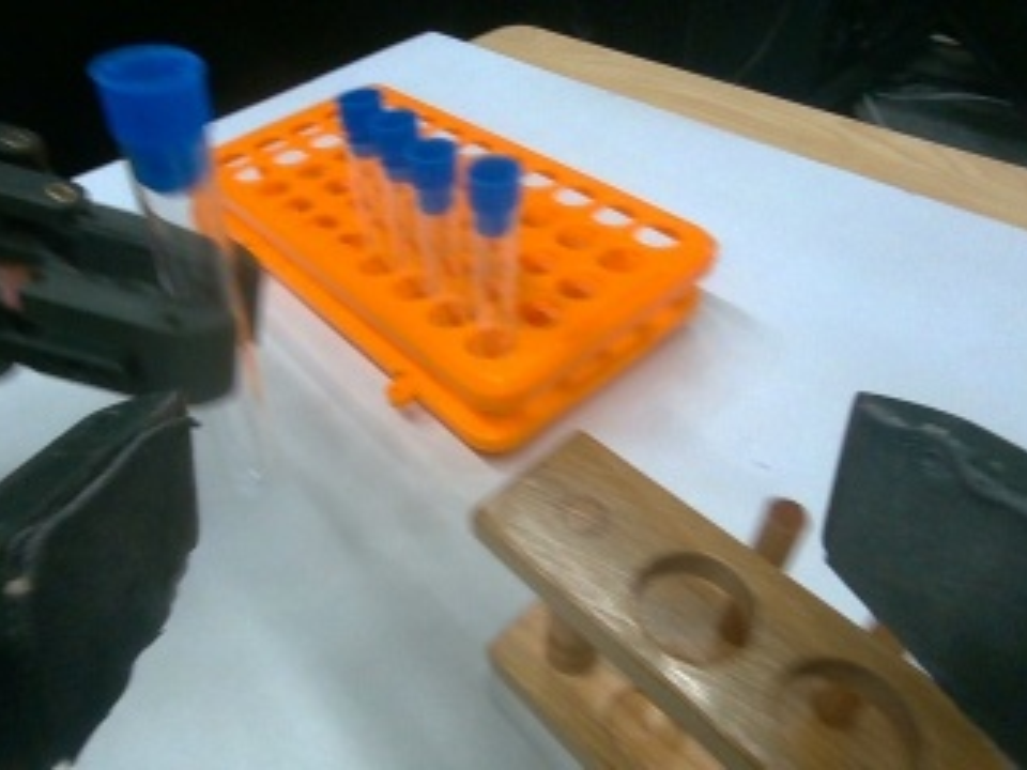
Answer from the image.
Estimate the blue cap at [149, 78]'s real width, not how big it looks in the image. Tell me briefly.
Answer: 16 millimeters or so.
How long is the blue cap at [149, 78], measured along its longest visible side? Tell me briefly.
Answer: I'd say 23 millimeters.
The blue cap at [149, 78] from the blue-capped tube at [431, 155], distance? Tell me briefly.
Answer: It's about 111 millimeters.
Which is closer to the camera if you compare the blue-capped tube at [431, 155] and the orange rack at [617, 258]? Tell me briefly.
Answer: The nearer one is the blue-capped tube.
